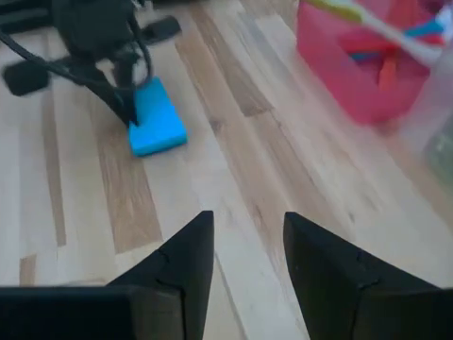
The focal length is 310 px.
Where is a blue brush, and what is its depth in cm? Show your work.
Pixel: (158, 135)
Endpoints: (129, 130), (173, 108)
Span in pixels = √((173 − 129)² + (130 − 108)²) = 49 px
Actual span ≈ 5.8 cm
Distance = focal length × actual span / span in pixels = 310 × 5.8 / 49 = 36.7 cm
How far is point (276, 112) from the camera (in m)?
0.374
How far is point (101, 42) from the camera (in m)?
0.279
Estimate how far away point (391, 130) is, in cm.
35.6
